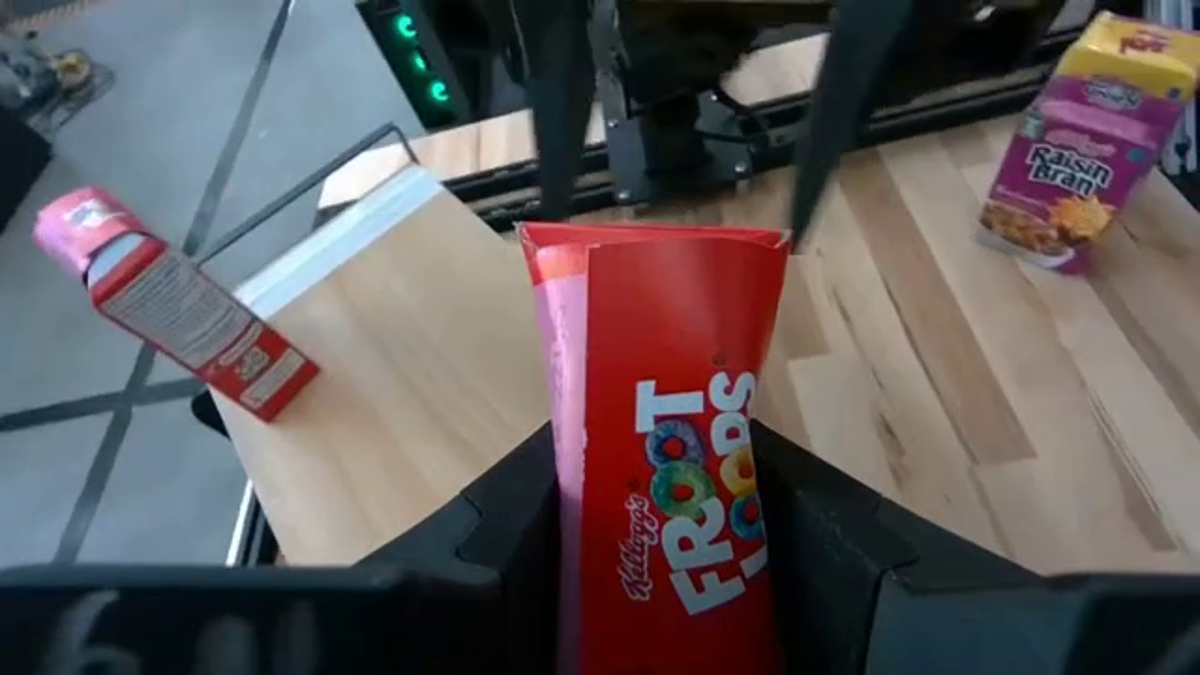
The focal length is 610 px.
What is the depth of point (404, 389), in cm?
33.7
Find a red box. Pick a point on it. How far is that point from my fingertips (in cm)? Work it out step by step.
Where the fingertips would meet: pixel (660, 448), depth ≈ 11.0 cm
Red box: pixel (152, 291), depth ≈ 26.6 cm
Ahead = object depth - fingertip depth = 26.6 - 11.0 = 15.6 cm
Right of the fingertips ≈ -21.0 cm
Down from the fingertips ≈ -4.1 cm
Straight-line distance = √(ahead² + right² + down²) = √(15.6² + (-21.0)² + (-4.1)²) = 26.5 cm
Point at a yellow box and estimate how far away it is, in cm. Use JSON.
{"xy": [1135, 53], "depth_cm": 37.9}
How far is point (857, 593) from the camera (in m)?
0.063
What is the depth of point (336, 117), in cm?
241.0
